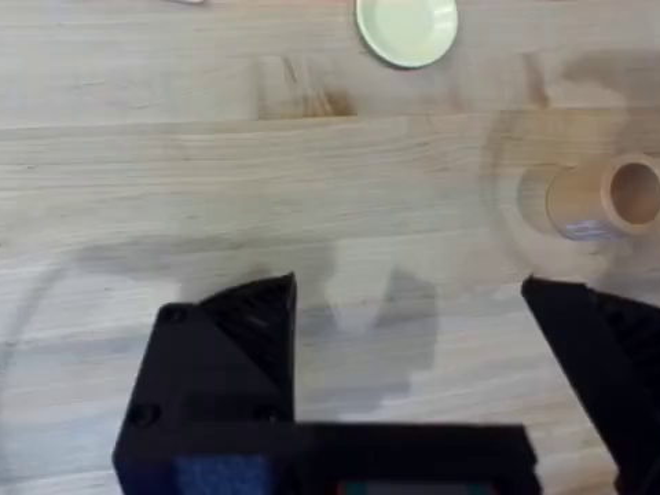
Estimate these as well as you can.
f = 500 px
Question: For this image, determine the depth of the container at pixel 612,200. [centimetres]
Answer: 39.2 cm.

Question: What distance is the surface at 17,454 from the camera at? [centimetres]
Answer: 30.8 cm.

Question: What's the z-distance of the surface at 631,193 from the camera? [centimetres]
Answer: 38.2 cm.

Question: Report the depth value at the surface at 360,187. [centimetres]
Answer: 37.5 cm.

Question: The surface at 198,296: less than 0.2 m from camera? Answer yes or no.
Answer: No.

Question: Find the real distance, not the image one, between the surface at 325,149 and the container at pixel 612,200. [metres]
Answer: 0.220 m.

